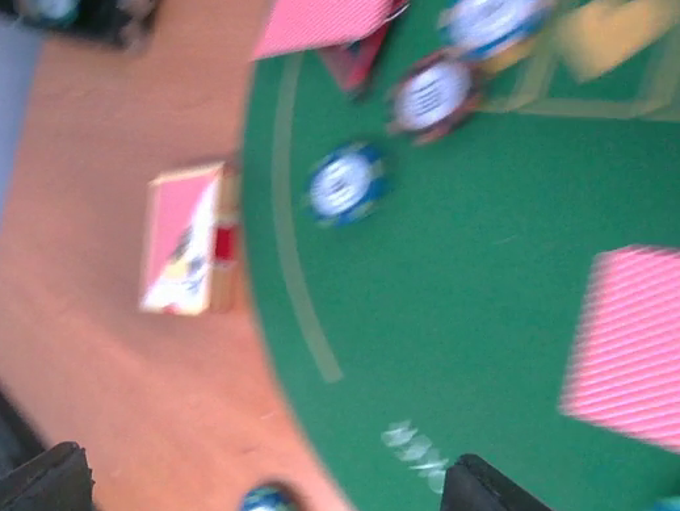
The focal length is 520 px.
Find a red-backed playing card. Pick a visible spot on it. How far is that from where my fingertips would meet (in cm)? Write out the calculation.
Where the fingertips would meet: at (271, 478), depth: about 9.5 cm
Red-backed playing card: at (625, 388), depth: about 17.8 cm
Forward = object depth - fingertip depth = 17.8 - 9.5 = 8.3 cm
Right of the fingertips: about 12.5 cm
Down from the fingertips: about -0.2 cm
Distance = sqrt(forward^2 + right^2 + down^2) = sqrt(8.3^2 + 12.5^2 + (-0.2)^2) = 15.0 cm
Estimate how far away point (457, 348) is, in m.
0.222
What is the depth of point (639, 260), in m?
0.179
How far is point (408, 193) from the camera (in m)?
0.243
